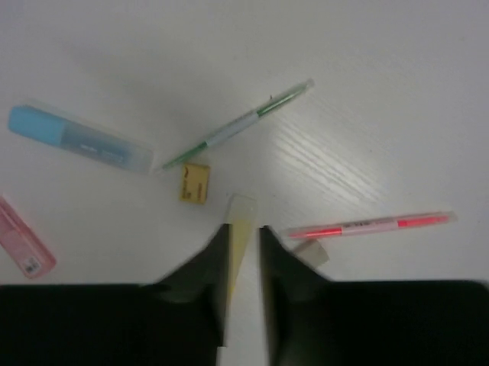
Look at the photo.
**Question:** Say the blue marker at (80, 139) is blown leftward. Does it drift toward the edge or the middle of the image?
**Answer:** the edge

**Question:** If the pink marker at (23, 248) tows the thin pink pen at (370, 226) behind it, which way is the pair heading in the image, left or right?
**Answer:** left

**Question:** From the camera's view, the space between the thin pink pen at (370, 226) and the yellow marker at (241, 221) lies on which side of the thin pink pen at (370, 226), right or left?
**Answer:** left

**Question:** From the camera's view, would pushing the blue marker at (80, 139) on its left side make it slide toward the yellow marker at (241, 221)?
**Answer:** yes

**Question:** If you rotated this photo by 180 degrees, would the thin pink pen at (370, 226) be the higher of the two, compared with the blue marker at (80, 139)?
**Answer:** yes

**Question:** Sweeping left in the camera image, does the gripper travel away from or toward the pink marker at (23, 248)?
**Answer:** toward

